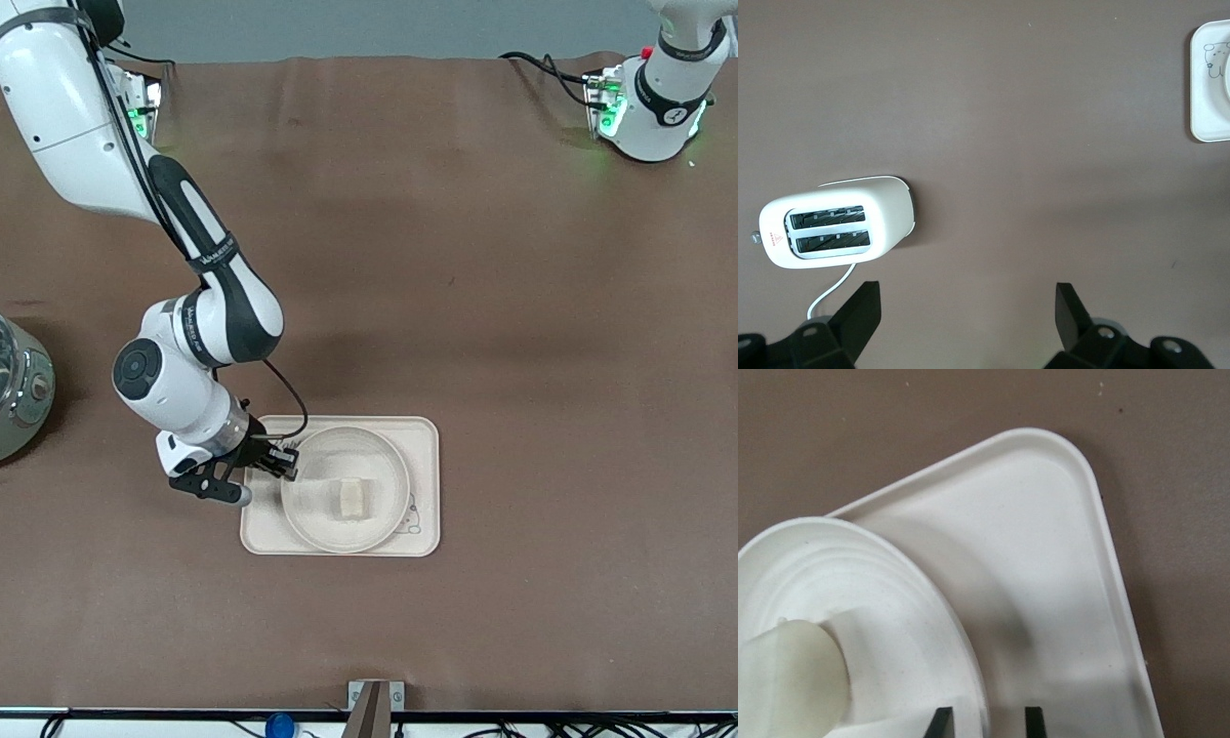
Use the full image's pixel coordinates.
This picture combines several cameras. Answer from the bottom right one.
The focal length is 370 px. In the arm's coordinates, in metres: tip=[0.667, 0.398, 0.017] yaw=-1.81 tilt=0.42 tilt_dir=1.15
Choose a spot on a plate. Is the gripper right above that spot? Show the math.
Plate: pixel (887, 648)
Spot straight below the gripper: (990, 726)
Gap right in the picture ≈ -0.064 m
Gap up in the picture ≈ 0.031 m
Picture right, in the arm's axes = (cos(yaw), sin(yaw)) = (cos(-1.81), sin(-1.81)) = (-0.237, -0.972)
Picture up, in the arm's axes = (-sin(yaw), cos(yaw)) = (0.972, -0.237)
Move = gap right × picture right + gap up × picture up = -0.064 × (-0.237, -0.972) + 0.031 × (0.972, -0.237) = (0.045, 0.055) m
Target = tip + move = (0.667, 0.398) + (0.045, 0.055) = (0.712, 0.453) m
Distance to move = √(0.045² + 0.055²) = 0.071 m
Lined up (within 0.02 m)? 0.071 ≥ 0.02, so no
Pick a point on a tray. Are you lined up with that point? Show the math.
Tray: pixel (1086, 641)
Spot straight below the gripper: (990, 726)
Gap right in the picture ≈ 0.041 m
Gap up in the picture ≈ 0.039 m
Picture right, in the arm's axes = (cos(yaw), sin(yaw)) = (cos(-1.81), sin(-1.81)) = (-0.237, -0.972)
Picture up, in the arm's axes = (-sin(yaw), cos(yaw)) = (0.972, -0.237)
Move = gap right × picture right + gap up × picture up = 0.041 × (-0.237, -0.972) + 0.039 × (0.972, -0.237) = (0.028, -0.049) m
Target = tip + move = (0.667, 0.398) + (0.028, -0.049) = (0.695, 0.349) m
Distance to move = √(0.028² + (-0.049)²) = 0.056 m
Lined up (within 0.02 m)? 0.056 ≥ 0.02, so no
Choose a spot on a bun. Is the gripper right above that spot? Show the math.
Bun: pixel (789, 688)
Spot straight below the gripper: (990, 726)
Gap right in the picture ≈ -0.089 m
Gap up in the picture ≈ 0.017 m
Picture right, in the arm's axes = (cos(yaw), sin(yaw)) = (cos(-1.81), sin(-1.81)) = (-0.237, -0.972)
Picture up, in the arm's axes = (-sin(yaw), cos(yaw)) = (0.972, -0.237)
Move = gap right × picture right + gap up × picture up = -0.089 × (-0.237, -0.972) + 0.017 × (0.972, -0.237) = (0.038, 0.082) m
Target = tip + move = (0.667, 0.398) + (0.038, 0.082) = (0.705, 0.480) m
Distance to move = √(0.038² + 0.082²) = 0.090 m
Lined up (within 0.02 m)? 0.090 ≥ 0.02, so no
